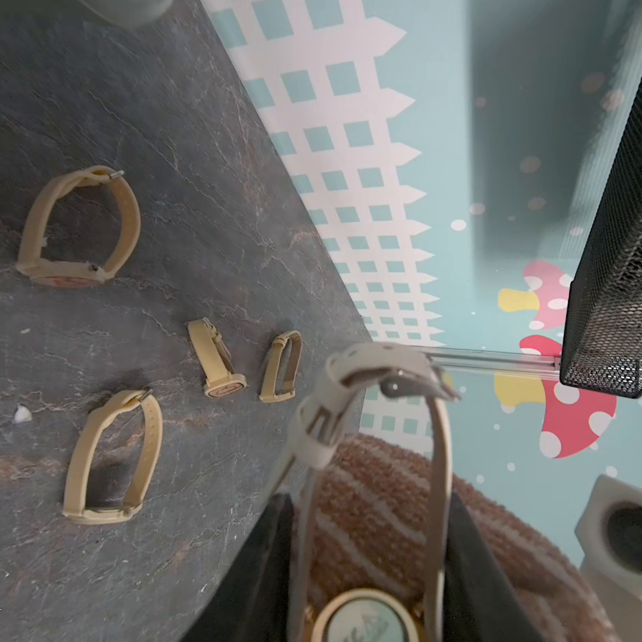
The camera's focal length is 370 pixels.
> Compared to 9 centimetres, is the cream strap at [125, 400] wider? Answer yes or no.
No
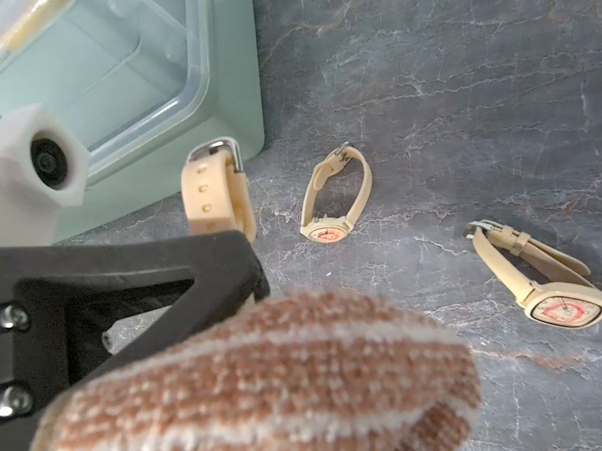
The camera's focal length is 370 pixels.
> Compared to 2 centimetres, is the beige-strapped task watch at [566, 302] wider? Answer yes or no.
Yes
